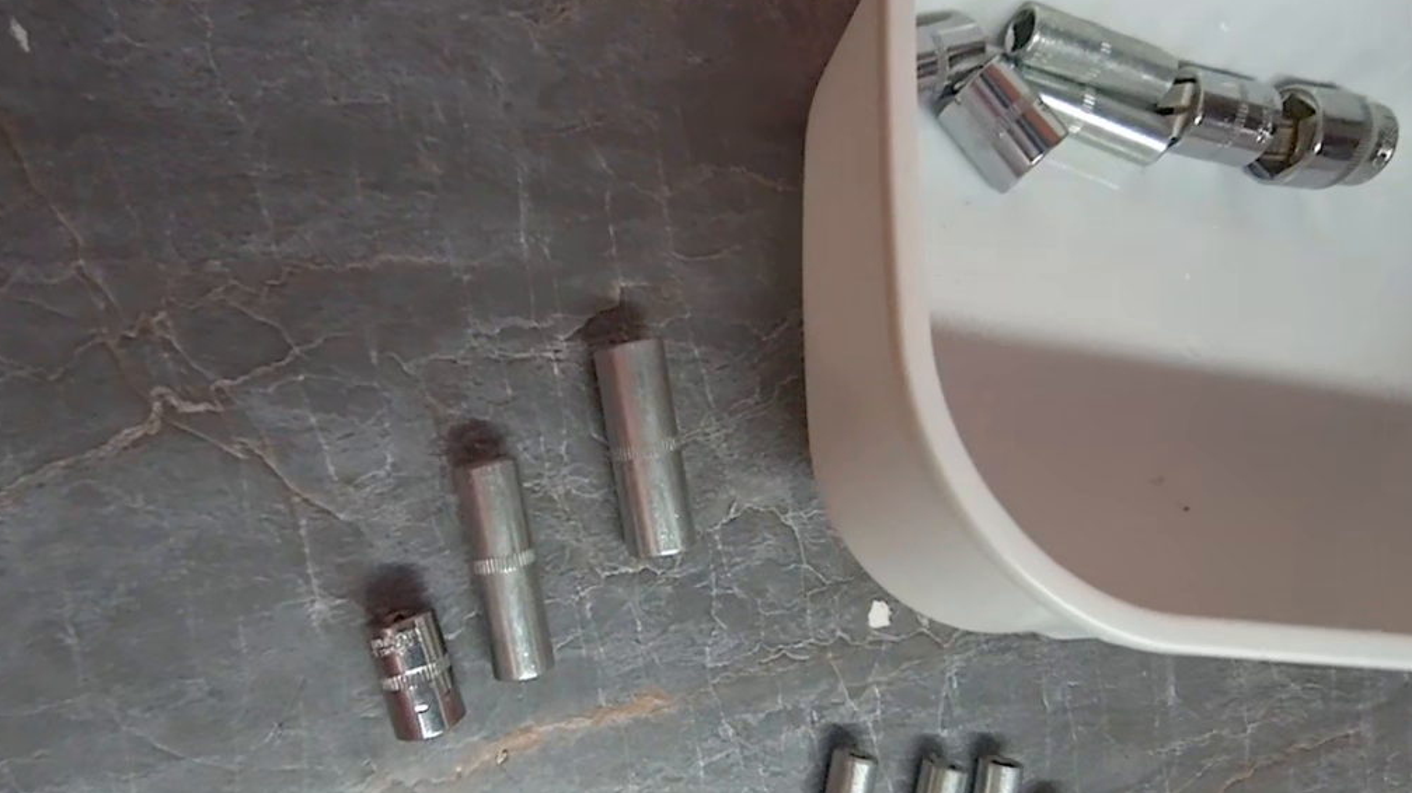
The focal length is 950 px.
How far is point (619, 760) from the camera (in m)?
0.24
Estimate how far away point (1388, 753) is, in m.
0.31
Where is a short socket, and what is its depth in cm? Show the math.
Position in the image: (408, 645)
Edges: (397, 612), (434, 737)
Span in pixels = sqrt((434 - 397)^2 + (737 - 612)^2) = 130 px
Physical span ≈ 2.8 cm
Depth = focal length * physical span / span in pixels = 950 * 2.8 / 130 = 20.5 cm
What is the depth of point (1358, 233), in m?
0.27
